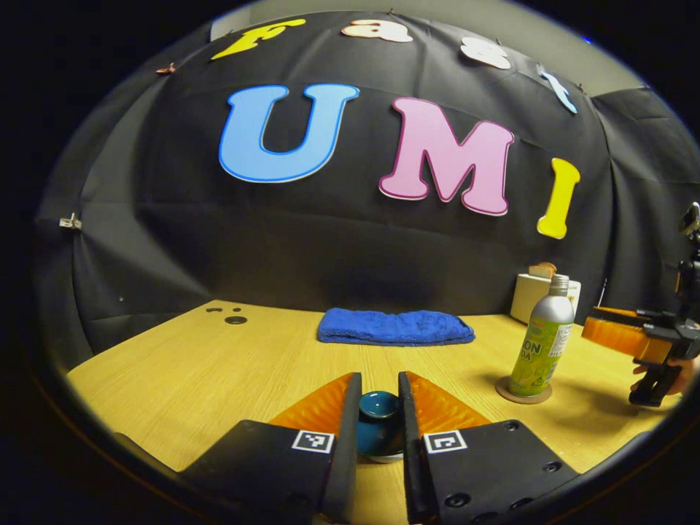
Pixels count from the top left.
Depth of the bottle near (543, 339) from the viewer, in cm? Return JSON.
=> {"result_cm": 19.1}
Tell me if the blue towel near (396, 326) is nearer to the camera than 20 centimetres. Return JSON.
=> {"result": false}
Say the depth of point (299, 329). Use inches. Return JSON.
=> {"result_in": 18.7}
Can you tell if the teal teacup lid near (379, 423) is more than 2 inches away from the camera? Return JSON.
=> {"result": true}
